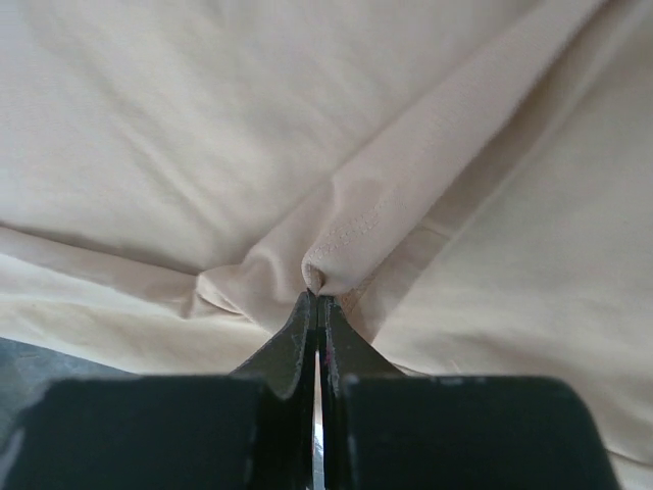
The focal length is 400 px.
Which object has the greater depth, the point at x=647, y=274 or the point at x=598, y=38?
The point at x=647, y=274.
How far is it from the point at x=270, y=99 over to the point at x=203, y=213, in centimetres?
6.7 cm.
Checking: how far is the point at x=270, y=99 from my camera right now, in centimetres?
15.7 cm.
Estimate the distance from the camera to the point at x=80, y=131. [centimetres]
19.8 cm.
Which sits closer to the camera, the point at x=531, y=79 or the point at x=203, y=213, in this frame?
The point at x=531, y=79.
